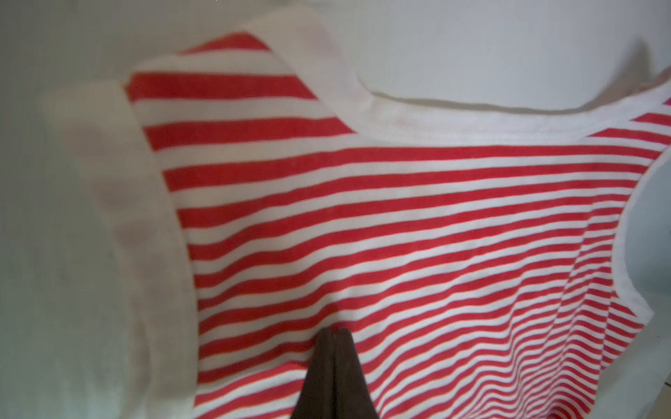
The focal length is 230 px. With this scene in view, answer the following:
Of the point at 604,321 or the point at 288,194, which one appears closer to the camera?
the point at 288,194

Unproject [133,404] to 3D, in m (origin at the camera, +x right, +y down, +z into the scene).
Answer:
(-0.061, 0.056, 0.071)

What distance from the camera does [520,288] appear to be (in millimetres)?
136

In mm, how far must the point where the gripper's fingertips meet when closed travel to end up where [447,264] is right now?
60

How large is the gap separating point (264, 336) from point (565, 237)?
0.566 feet

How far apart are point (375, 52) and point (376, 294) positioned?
0.08 meters

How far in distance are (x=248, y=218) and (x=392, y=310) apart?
2.86 inches

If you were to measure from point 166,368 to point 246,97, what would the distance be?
0.08 m

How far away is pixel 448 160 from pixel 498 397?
0.18 meters

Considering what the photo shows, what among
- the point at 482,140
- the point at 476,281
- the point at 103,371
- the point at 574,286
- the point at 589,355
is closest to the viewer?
the point at 103,371

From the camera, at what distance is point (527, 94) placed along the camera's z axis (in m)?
0.10

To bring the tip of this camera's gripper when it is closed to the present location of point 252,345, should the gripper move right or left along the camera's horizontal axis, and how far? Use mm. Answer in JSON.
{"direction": "left", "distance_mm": 28}

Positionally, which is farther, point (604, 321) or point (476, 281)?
point (604, 321)

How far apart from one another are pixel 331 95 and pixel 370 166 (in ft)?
0.08

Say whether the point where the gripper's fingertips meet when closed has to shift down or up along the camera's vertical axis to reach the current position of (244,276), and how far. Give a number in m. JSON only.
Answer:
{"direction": "up", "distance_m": 0.030}

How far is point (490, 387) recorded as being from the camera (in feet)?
0.51

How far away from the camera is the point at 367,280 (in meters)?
0.09

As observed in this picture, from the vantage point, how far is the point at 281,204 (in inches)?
2.81

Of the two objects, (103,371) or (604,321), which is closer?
(103,371)

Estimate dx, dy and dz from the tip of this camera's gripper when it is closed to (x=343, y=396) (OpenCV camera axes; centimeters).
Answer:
(0.2, -0.4, -3.3)

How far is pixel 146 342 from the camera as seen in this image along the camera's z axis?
67mm

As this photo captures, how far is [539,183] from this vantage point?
0.12m

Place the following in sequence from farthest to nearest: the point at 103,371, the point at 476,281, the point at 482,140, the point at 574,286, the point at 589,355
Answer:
the point at 589,355 > the point at 574,286 > the point at 476,281 > the point at 482,140 > the point at 103,371

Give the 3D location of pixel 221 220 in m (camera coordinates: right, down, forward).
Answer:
(-0.032, 0.003, 0.066)

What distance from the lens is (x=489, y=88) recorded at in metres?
0.09

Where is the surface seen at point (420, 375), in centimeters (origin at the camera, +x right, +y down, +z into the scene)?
(4.6, 8.4, 12.6)

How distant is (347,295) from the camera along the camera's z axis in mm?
90
